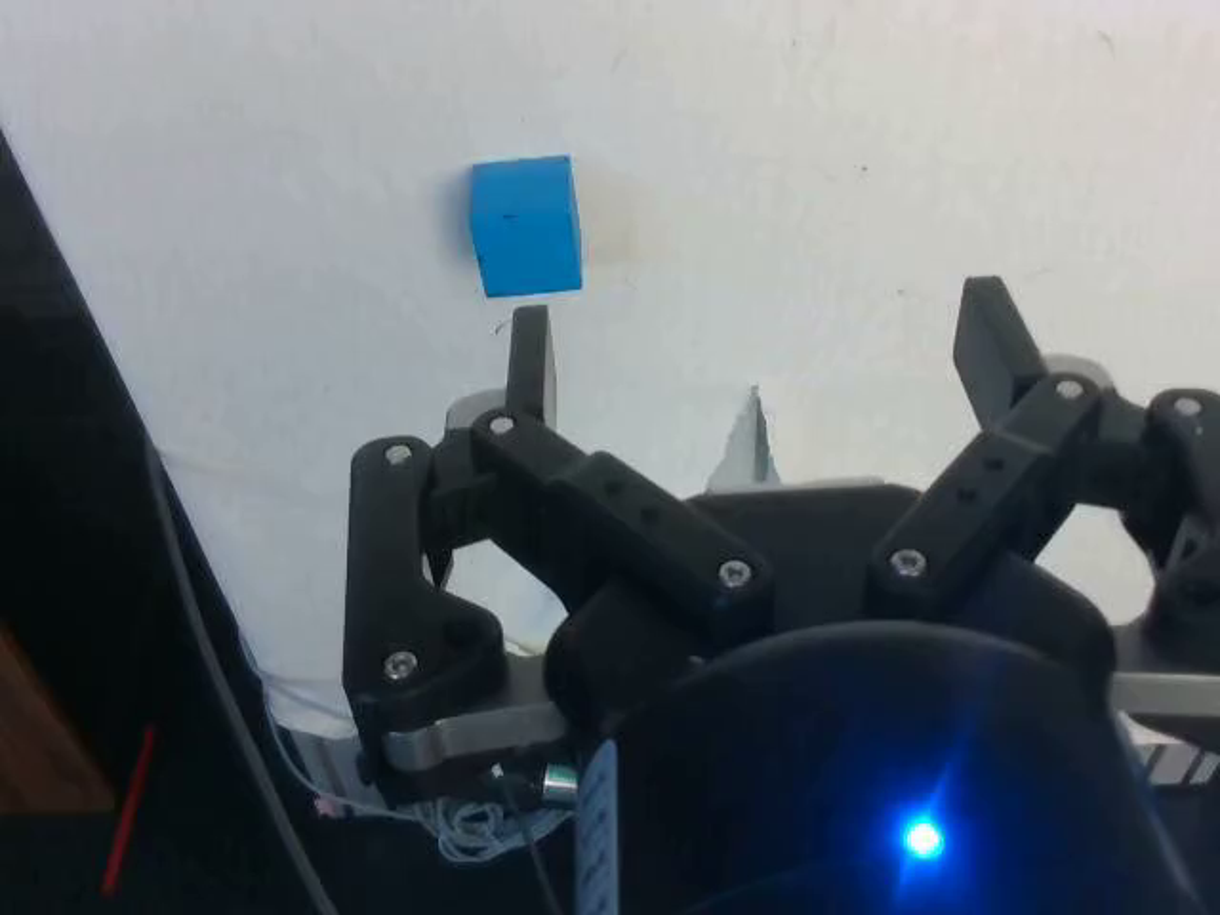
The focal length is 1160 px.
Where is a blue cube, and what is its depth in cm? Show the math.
Pixel: (523, 201)
Edges: (519, 161), (530, 292)
Span in the image = √((530 - 519)² + (292 - 161)²) = 131 px
Actual span ≈ 6.5 cm
Depth = focal length · actual span / span in the image = 1160 · 6.5 / 131 = 57.6 cm
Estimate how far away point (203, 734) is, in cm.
185.2
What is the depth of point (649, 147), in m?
0.588
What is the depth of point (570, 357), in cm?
68.6
